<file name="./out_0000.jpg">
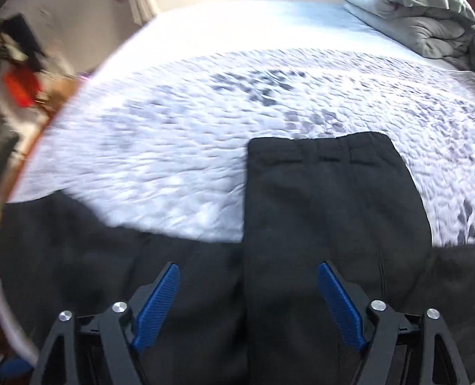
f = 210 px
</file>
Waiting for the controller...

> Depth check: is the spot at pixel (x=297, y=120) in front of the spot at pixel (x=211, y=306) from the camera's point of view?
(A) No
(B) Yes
(A)
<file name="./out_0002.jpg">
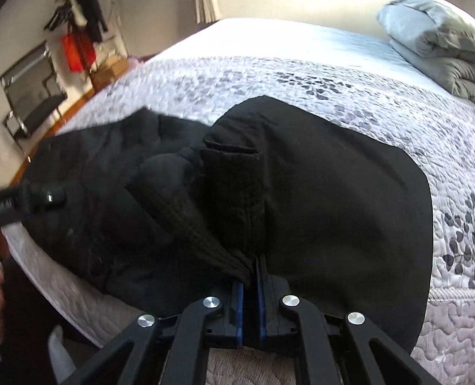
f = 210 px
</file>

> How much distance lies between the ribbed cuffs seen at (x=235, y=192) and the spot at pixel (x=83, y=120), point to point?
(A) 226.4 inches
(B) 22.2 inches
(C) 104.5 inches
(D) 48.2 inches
(B)
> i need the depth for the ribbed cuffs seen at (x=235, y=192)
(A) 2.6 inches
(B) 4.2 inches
(B)
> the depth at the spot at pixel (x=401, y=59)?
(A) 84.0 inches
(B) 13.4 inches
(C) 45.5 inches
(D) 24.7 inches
(D)
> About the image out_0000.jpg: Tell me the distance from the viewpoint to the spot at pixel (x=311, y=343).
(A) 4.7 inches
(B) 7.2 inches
(A)
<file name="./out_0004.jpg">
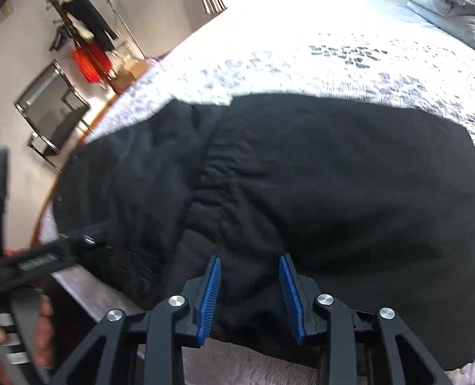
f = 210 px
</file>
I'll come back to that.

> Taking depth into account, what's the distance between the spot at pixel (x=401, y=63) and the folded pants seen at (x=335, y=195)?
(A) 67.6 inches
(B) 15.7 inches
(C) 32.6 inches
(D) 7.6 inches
(B)
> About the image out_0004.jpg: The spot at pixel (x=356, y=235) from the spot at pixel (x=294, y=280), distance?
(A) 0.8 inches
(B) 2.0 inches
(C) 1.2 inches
(B)
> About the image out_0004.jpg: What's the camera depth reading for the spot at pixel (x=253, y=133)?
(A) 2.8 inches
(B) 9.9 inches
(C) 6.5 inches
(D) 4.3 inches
(C)
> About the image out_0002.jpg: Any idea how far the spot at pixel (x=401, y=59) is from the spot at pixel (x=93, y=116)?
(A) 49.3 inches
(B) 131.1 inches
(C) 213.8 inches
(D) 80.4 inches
(A)
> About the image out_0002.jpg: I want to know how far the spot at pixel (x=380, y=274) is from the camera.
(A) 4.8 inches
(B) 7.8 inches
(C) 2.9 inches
(A)
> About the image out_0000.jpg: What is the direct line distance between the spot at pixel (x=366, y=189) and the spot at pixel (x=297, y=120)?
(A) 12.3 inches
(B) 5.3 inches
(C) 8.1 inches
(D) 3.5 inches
(B)
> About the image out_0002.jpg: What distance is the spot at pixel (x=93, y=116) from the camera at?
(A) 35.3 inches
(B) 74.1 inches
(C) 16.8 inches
(C)
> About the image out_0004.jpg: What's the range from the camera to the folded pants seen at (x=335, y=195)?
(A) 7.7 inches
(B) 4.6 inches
(B)
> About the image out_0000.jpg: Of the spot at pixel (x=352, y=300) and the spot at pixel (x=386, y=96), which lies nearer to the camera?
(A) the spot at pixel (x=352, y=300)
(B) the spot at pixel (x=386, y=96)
(A)
